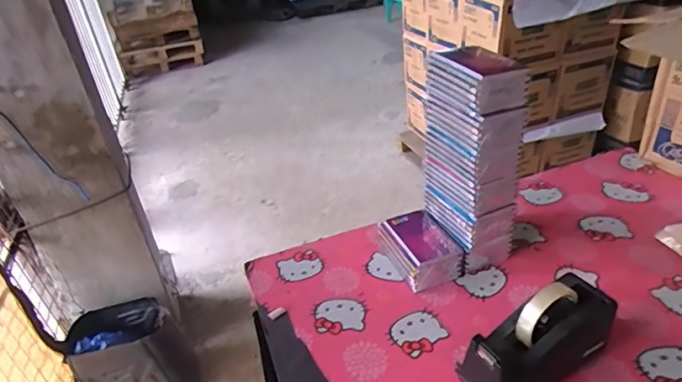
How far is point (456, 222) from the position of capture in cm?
80.9

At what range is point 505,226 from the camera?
2.677 feet

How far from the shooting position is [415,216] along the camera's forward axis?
0.893 meters

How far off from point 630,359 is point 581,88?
205.6 centimetres

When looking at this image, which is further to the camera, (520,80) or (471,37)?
(471,37)

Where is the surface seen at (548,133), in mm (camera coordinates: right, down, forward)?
(992, -277, 2318)

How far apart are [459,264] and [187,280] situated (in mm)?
1651

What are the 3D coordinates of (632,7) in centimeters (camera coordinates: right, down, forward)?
(132.2, -83.0, 220.8)

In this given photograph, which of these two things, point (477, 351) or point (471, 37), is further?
point (471, 37)

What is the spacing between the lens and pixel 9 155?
129.5 cm

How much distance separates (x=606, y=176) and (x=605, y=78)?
1.631 m

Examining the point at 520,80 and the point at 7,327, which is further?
the point at 7,327

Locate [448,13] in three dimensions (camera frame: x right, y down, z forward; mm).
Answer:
(537, -889, 2423)

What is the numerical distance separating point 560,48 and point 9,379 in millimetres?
2359

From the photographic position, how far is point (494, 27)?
2.063 m

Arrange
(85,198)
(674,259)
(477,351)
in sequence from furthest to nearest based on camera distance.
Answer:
1. (85,198)
2. (674,259)
3. (477,351)

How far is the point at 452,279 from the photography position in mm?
816

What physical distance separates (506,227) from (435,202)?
12.9cm

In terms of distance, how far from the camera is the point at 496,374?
572 millimetres

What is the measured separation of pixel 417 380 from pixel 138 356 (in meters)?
1.113

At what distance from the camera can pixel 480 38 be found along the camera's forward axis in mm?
2288

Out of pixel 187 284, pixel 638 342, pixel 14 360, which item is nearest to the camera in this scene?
pixel 638 342

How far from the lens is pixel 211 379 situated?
1.760 m
